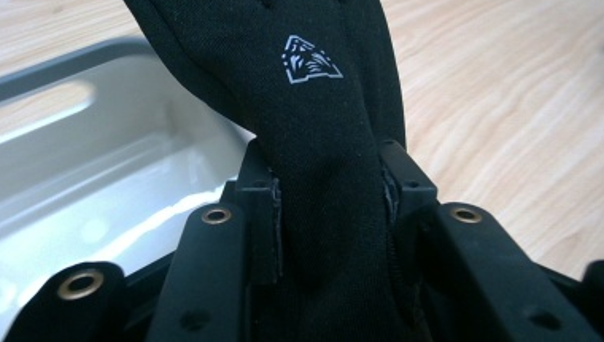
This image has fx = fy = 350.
Q1. What is the distance between the camera and pixel 498,148? Reply in plain English.
A1. The distance from the camera to pixel 498,148 is 0.311 meters.

Q2. Please compare pixel 466,158 and the tray at 78,174 and say which is nearer to the camera. Reply in plain English.
A2. Depth-wise, of pixel 466,158 and the tray at 78,174, the nearer is the tray at 78,174.

Q3. What distance is pixel 5,317 from the camera at? Reply in plain English.
A3. From the lens, pixel 5,317 is about 0.199 meters away.

Q4. Range to pixel 45,225? Reply in plain English.
A4. The z-distance from the camera to pixel 45,225 is 0.225 meters.

